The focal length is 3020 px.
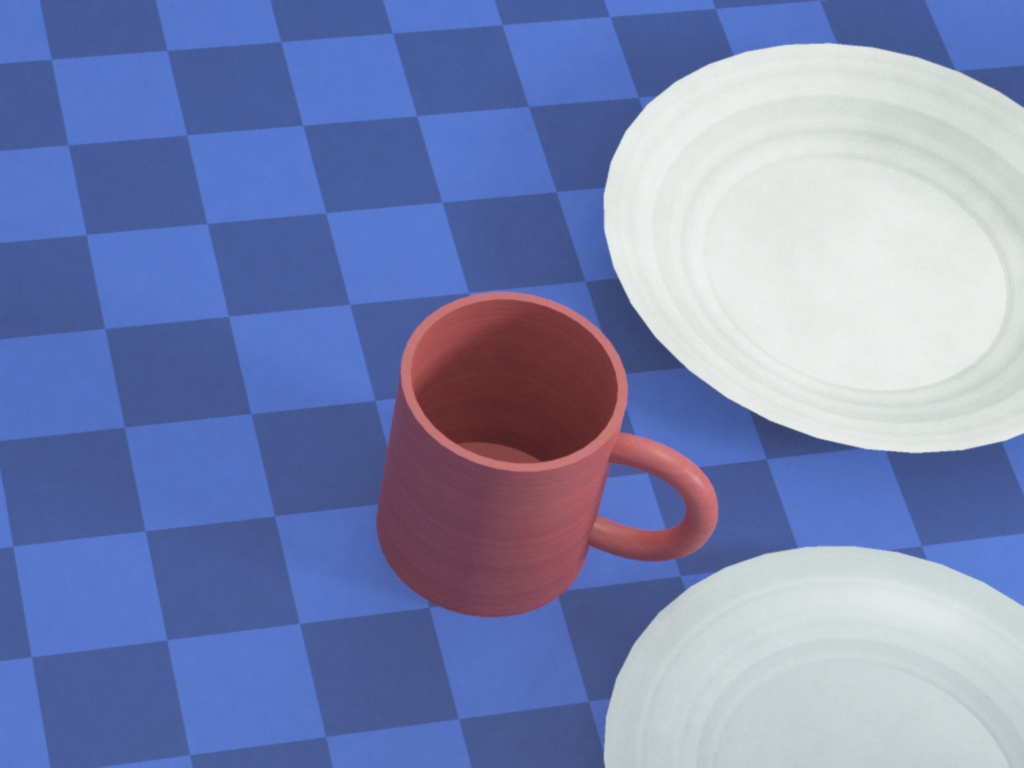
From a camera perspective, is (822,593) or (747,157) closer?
(822,593)

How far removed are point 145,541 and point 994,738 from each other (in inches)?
10.83

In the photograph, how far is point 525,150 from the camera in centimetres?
108.7

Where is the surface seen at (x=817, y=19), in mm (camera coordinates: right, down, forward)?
(116, -139, 1150)

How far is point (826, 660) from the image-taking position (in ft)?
3.15

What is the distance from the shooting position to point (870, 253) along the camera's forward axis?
107.2cm

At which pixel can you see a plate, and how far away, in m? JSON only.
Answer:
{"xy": [833, 242], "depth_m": 1.073}

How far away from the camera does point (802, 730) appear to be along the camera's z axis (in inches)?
37.12

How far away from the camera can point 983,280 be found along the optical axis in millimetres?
1071

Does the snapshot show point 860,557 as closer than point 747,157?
Yes

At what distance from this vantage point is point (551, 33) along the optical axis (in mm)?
1126

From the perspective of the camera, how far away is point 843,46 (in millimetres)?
1110

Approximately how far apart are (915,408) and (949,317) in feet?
0.16

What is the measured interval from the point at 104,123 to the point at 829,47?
0.27 meters

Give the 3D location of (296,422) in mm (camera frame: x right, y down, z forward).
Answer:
(-71, 13, 997)

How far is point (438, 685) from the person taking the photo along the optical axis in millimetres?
940

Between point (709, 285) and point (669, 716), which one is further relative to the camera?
point (709, 285)

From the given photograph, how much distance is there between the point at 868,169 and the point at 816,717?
0.24 meters
